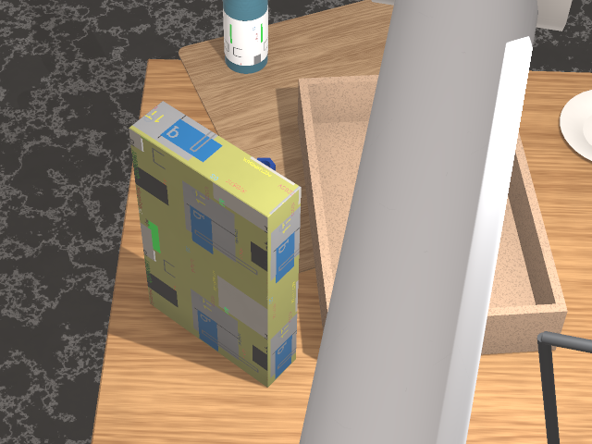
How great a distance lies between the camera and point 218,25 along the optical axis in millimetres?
2874

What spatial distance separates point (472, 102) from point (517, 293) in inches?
35.14

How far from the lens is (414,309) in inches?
22.85

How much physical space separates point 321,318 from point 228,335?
0.127m

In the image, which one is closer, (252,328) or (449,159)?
(449,159)

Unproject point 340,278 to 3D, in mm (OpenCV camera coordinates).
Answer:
(21, 27, 608)

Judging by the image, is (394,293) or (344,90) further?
(344,90)

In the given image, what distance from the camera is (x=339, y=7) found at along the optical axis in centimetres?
180.5

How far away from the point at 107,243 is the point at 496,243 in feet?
6.245

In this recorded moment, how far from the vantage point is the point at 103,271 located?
2.424m

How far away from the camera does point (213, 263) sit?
4.282ft

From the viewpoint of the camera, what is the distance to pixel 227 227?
4.065ft

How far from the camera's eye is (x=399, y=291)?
0.584 metres

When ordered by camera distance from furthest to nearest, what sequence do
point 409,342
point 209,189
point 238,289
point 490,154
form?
point 238,289 > point 209,189 > point 490,154 > point 409,342

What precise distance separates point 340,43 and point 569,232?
42.9 cm

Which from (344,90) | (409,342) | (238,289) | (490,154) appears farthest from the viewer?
(344,90)

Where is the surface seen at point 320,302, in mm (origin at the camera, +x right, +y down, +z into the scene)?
(28, 93, 1460)

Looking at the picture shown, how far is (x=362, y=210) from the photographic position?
0.616 meters

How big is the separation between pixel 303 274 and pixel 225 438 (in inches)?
9.37

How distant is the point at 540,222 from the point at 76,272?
119.2 cm

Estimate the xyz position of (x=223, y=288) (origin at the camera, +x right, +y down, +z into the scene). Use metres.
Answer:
(-0.076, 0.069, 1.325)

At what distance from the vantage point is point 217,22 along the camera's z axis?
113.39 inches

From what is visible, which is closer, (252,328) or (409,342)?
(409,342)
